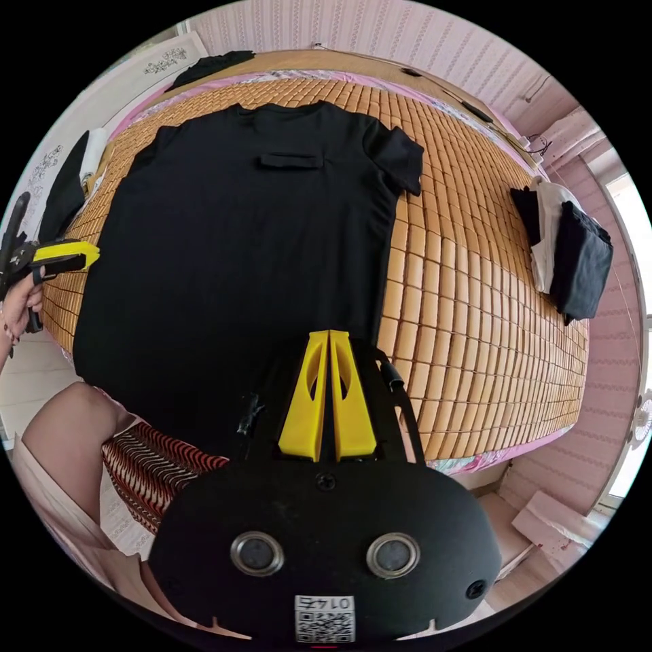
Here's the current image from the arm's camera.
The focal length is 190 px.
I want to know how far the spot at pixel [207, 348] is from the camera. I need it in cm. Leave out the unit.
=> 22.6
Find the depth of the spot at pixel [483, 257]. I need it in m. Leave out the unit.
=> 0.276
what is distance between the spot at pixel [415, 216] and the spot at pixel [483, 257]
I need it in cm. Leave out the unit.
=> 16.0
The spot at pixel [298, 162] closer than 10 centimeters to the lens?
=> no
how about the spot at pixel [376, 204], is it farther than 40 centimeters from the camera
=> no
